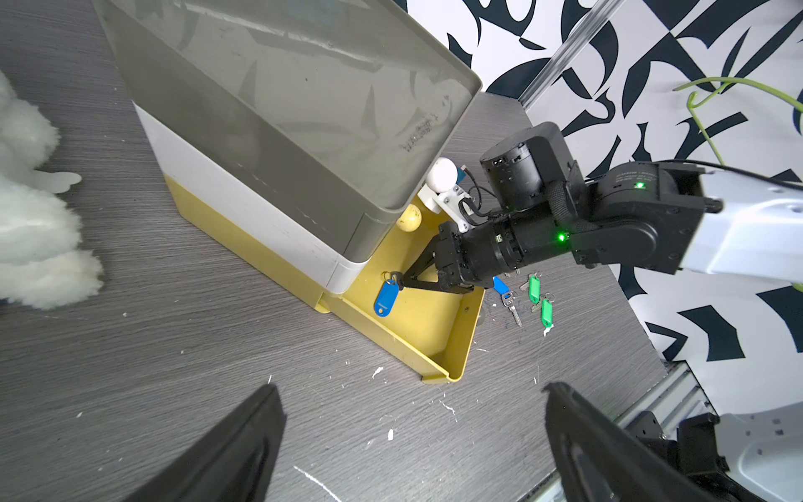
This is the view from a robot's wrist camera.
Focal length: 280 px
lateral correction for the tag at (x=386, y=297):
left
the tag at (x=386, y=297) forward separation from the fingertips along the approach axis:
9.1 inches
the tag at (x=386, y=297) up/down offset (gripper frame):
down: 5.4 inches
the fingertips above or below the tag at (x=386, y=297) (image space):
below
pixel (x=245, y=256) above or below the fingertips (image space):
above
